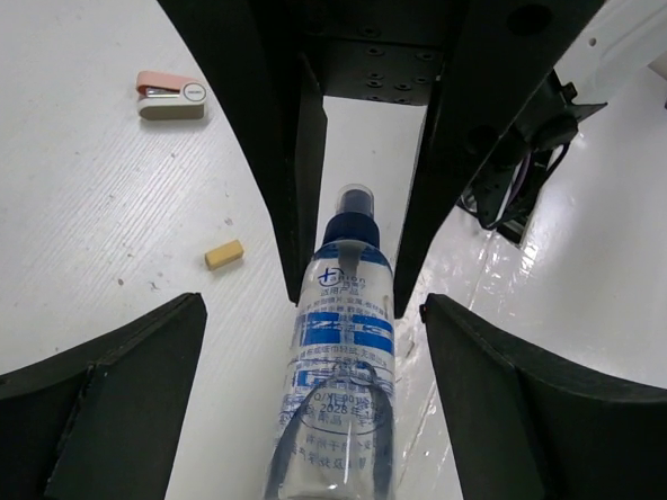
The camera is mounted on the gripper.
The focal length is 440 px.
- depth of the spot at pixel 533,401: 2.8 inches
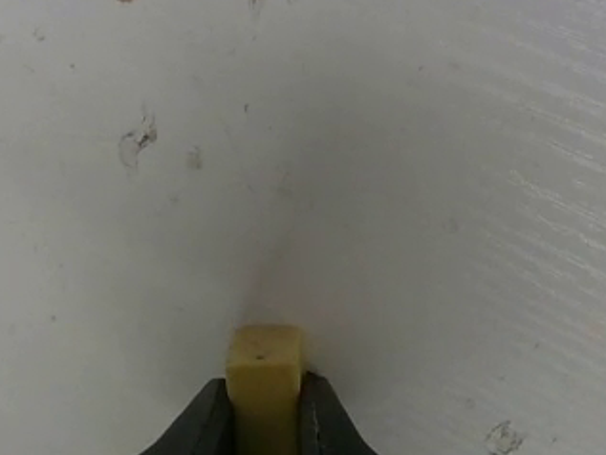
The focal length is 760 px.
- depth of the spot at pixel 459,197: 5.2 inches
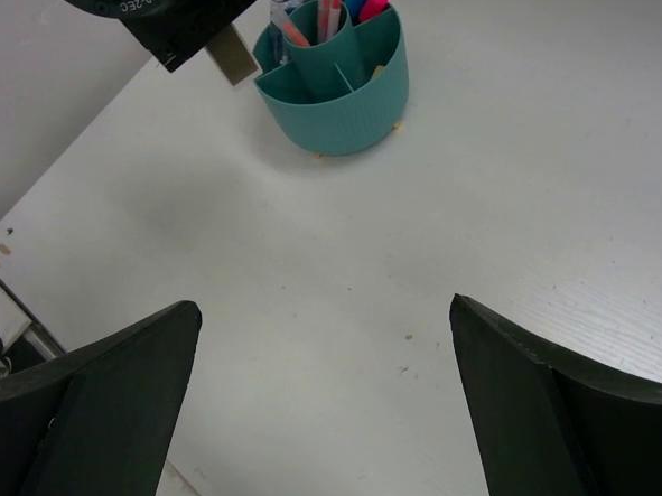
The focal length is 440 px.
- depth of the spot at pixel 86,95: 25.1 inches
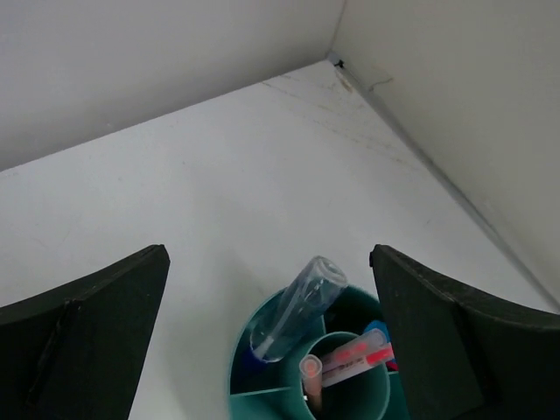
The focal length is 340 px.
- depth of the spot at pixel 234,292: 13.7 inches
